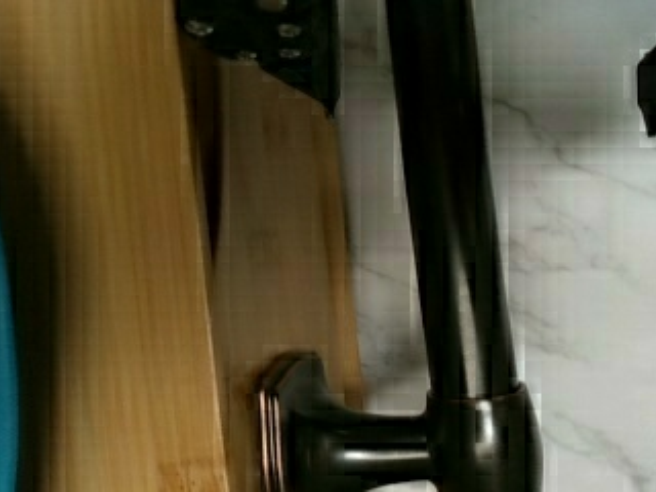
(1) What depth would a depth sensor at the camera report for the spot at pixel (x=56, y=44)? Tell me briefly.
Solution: About 132 mm.
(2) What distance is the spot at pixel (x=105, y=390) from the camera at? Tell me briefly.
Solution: I'd estimate 130 mm.
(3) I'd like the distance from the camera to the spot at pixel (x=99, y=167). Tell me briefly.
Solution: It's 129 mm away.
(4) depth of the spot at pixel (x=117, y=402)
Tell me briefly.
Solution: 129 mm from the camera.
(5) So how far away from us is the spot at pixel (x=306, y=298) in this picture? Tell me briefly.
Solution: 196 mm, roughly.
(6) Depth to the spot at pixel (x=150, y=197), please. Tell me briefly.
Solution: Looks like 127 mm.
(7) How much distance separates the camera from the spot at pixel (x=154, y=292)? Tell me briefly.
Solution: It's roughly 127 mm from the lens.
